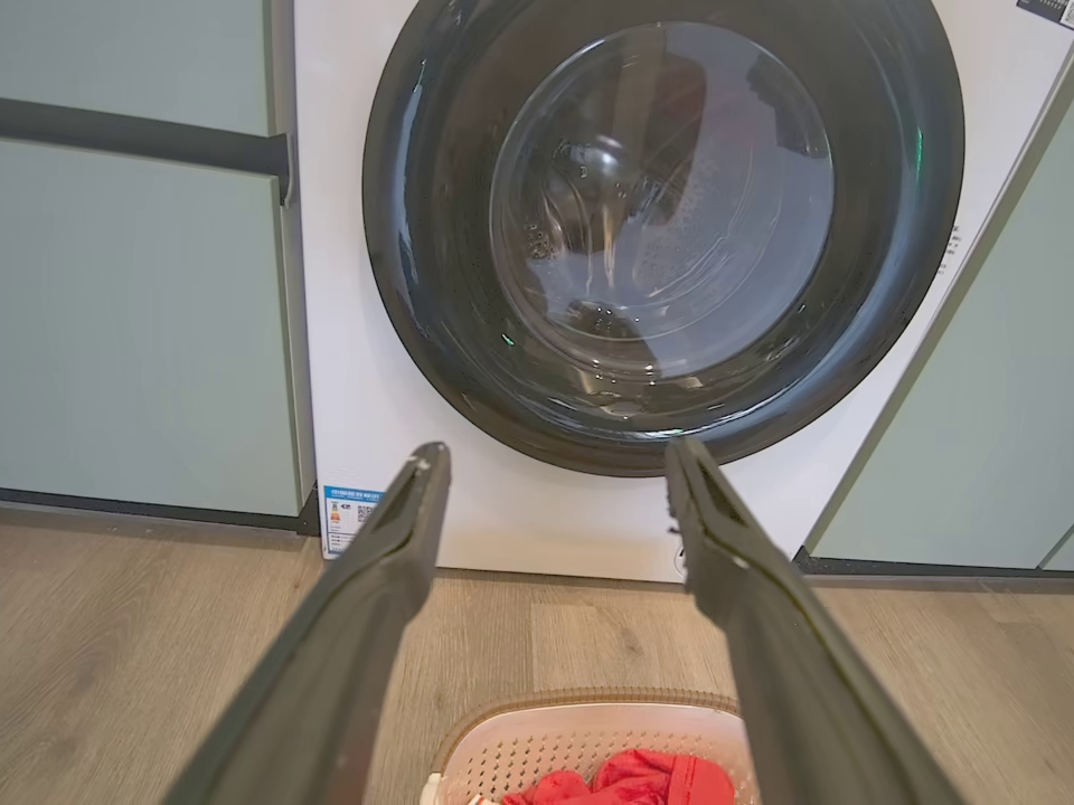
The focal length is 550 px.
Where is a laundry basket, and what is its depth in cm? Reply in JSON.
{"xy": [543, 734], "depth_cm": 46.2}
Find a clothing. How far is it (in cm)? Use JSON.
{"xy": [642, 778], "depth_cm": 46.7}
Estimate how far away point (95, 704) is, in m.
0.507
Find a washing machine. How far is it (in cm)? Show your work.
Location: (647, 197)
Edges: (305, 290), (945, 290)
Size in pixels = 945 - 305 = 640 px
Real size ≈ 61.0 cm
Distance from the camera = focal length × real size / size in pixels = 550 × 61.0 / 640 = 52.4 cm
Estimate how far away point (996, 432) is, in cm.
67.6
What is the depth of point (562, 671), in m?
0.632
